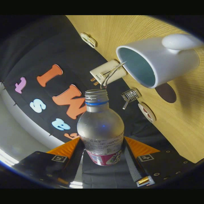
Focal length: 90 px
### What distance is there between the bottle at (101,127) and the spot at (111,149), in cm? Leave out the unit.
4.2

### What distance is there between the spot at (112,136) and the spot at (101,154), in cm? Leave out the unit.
3.9

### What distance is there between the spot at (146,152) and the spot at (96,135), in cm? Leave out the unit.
6.5

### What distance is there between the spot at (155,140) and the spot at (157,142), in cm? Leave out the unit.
3.7

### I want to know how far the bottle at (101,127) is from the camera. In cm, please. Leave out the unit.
9.8

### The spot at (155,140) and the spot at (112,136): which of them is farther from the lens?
spot at (155,140)

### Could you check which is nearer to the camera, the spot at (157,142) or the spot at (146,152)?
spot at (146,152)

